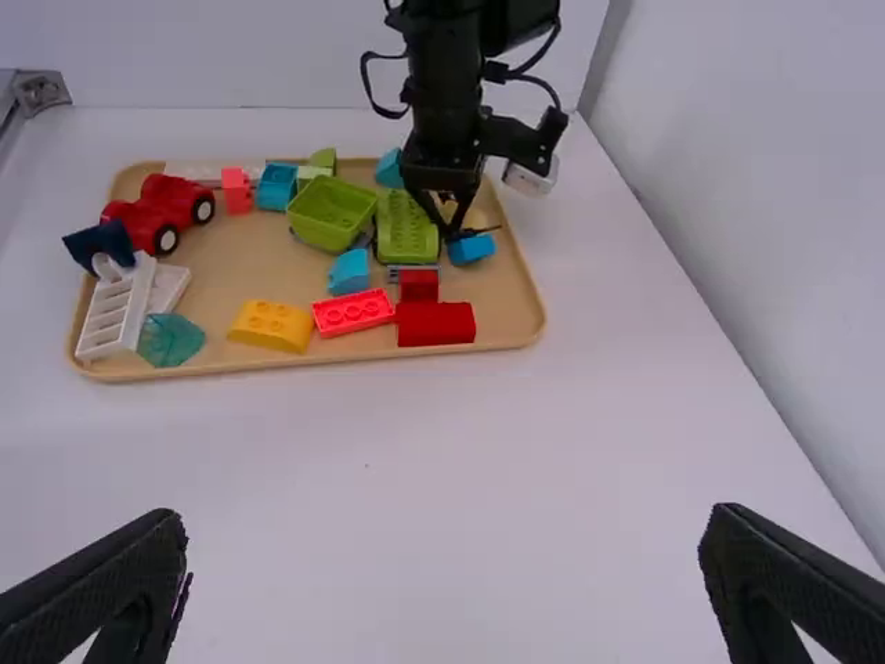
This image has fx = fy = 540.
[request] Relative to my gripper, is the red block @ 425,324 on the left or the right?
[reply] Going by the photo, left.
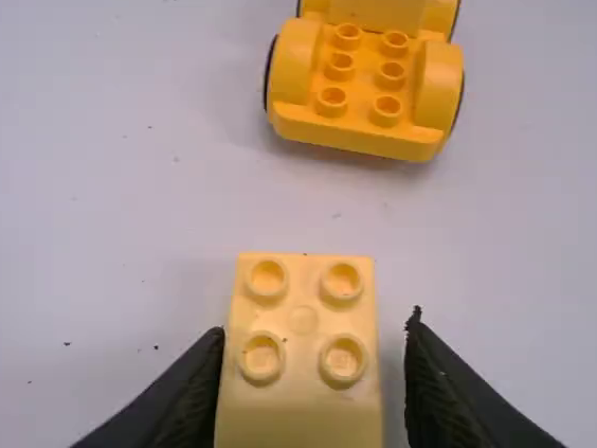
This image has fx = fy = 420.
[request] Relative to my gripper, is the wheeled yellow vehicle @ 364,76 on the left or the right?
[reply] Going by the photo, right.
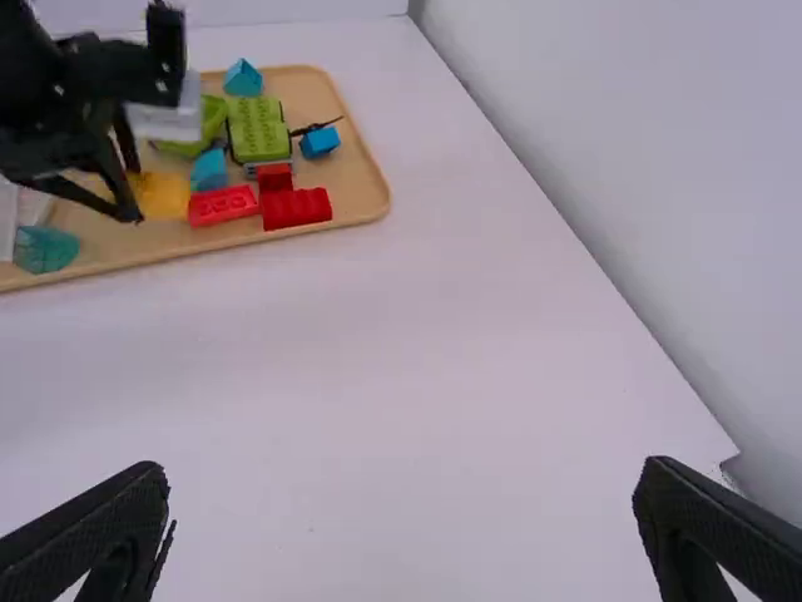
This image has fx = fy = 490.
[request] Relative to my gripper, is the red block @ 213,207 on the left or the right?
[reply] Going by the photo, left.
